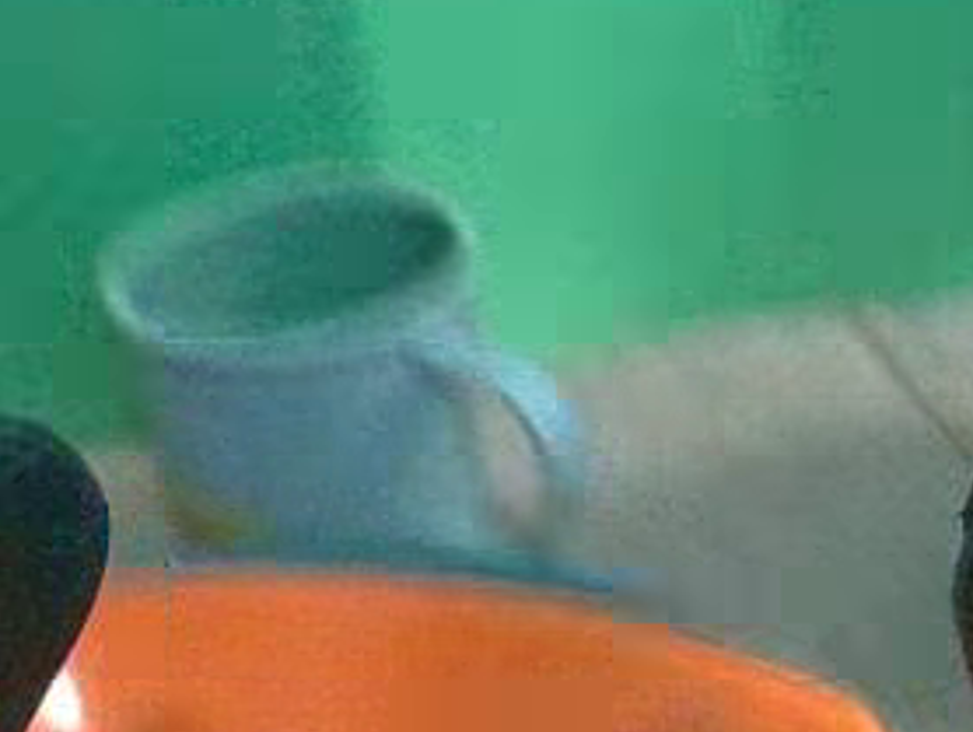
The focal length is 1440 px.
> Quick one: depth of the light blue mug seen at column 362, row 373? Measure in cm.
The depth is 28.7 centimeters.
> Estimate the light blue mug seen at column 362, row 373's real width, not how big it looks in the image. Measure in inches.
Best guess: 2.9 inches.
